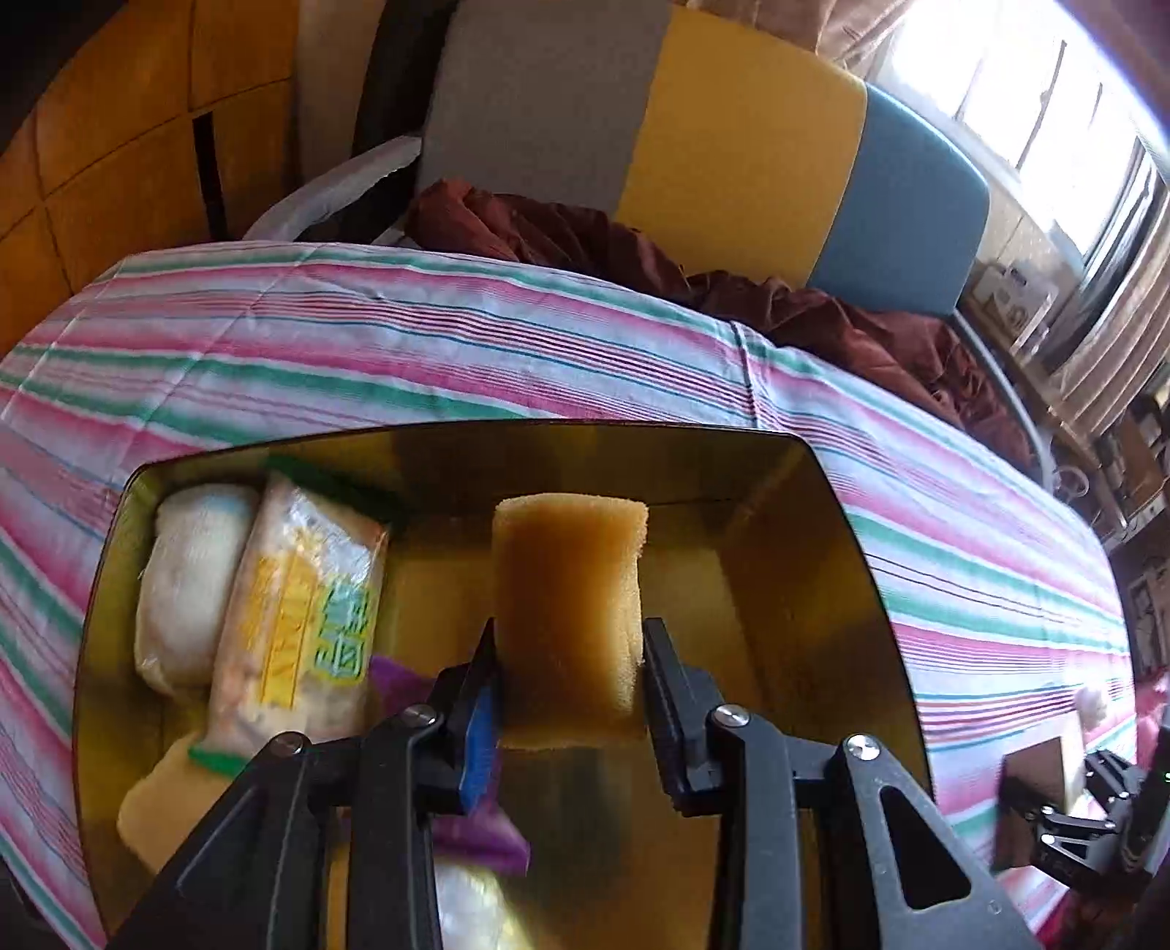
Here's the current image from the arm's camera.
### Determine whether the yellow sponge at (562, 552) is narrower than 2 inches. Write 1 for yes and 0 for no.
1

### Find the distance between the backrest and the camera.
21.2 inches.

### Depth to the dark red fabric, please.
15.9 inches.

